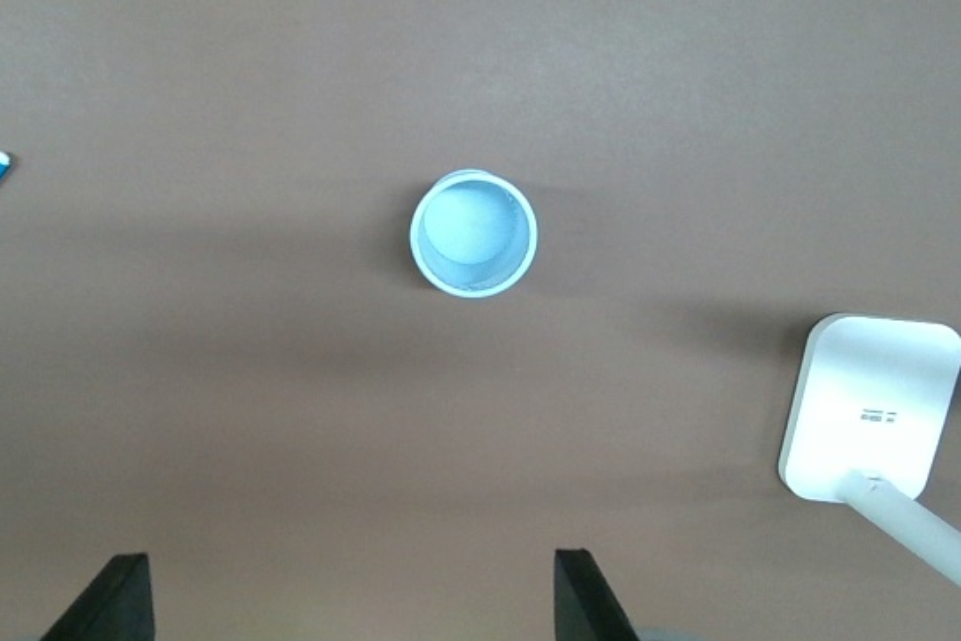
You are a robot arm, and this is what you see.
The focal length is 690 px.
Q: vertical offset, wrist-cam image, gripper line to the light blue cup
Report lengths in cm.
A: up: 8.7
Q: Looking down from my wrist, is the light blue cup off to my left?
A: No
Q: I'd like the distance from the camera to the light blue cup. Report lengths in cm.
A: 57.8
